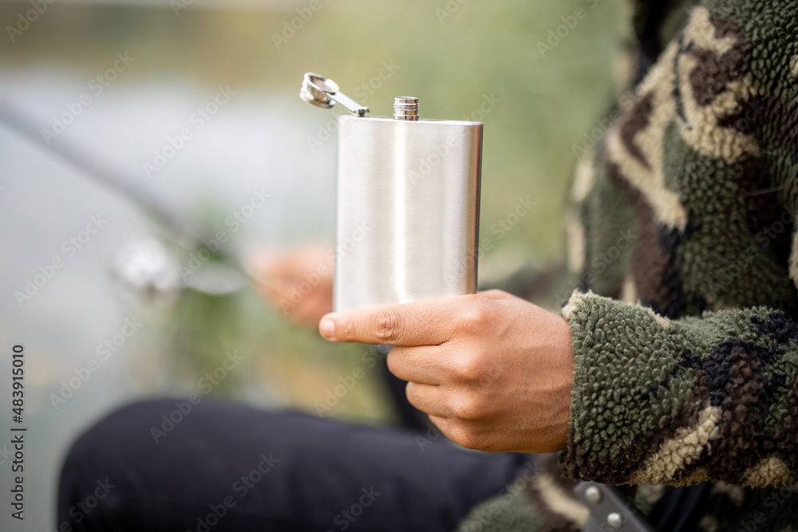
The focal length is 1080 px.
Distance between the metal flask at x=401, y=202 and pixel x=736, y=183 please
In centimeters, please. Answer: ~24.7 cm
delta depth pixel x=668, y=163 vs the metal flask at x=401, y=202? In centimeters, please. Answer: 11.3 cm behind.
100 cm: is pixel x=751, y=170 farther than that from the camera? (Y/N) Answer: N.
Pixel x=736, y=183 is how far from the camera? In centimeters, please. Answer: It's about 75.7 cm away.
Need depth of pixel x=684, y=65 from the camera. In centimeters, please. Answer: The depth is 78.7 cm.
